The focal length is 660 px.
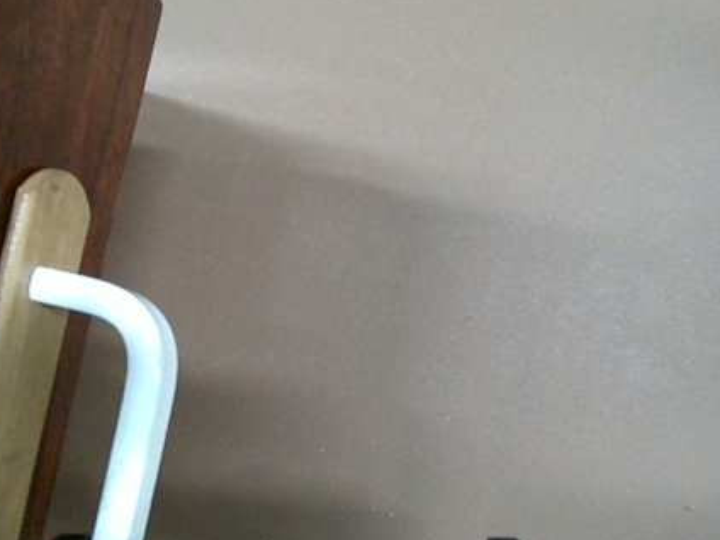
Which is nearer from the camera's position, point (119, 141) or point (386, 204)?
point (119, 141)

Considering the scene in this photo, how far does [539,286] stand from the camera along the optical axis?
27.8 cm

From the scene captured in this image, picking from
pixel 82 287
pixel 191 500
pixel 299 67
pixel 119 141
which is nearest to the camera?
pixel 82 287

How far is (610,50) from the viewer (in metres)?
0.290

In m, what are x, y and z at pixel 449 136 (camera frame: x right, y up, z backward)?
(0.038, 0.056, -0.288)

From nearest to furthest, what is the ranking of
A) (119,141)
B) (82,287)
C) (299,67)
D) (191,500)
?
(82,287)
(119,141)
(191,500)
(299,67)

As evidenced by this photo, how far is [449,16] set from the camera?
0.293 meters

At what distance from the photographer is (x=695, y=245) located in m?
0.277

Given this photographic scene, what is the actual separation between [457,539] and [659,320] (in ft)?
0.402

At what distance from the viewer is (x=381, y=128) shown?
29.0 centimetres

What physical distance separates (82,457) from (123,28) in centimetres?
18.3

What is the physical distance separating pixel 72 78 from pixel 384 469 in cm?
18.7

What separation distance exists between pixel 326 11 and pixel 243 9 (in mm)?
37

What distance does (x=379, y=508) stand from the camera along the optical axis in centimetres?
26.7

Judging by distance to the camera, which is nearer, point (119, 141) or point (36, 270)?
point (36, 270)

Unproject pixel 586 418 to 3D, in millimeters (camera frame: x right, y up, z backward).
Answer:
(93, -61, -269)

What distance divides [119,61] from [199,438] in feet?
0.520

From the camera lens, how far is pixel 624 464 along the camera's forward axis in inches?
10.45

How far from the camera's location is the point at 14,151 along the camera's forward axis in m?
0.142

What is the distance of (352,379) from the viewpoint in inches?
10.87

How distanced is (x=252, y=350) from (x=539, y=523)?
0.456ft

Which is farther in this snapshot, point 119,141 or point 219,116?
point 219,116

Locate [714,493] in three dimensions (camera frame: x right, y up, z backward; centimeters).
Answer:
(14.2, -9.0, -26.2)
